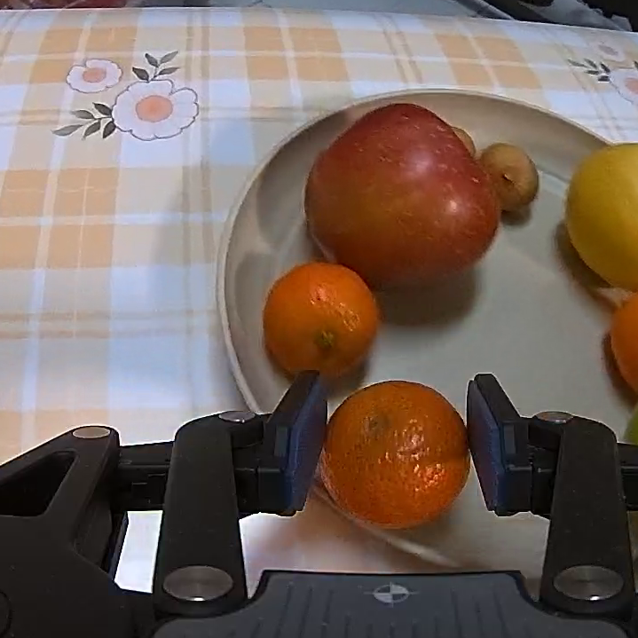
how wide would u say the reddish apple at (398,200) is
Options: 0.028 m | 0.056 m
0.056 m
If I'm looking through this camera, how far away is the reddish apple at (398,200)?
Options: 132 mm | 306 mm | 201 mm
201 mm
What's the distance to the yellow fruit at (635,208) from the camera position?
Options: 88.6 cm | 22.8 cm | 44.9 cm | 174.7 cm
22.8 cm
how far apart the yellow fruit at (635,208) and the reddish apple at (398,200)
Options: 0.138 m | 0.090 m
0.090 m
